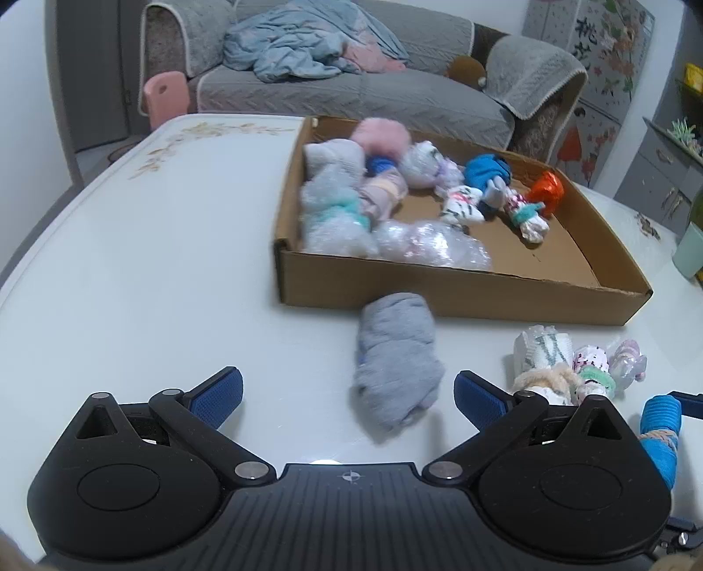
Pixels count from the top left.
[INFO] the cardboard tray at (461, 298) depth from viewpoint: 20.4 cm
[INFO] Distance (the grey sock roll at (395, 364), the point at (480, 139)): 115.7 cm
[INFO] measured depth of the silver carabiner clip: No silver carabiner clip in this image
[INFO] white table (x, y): (132, 263)
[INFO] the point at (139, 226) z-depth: 24.3 cm
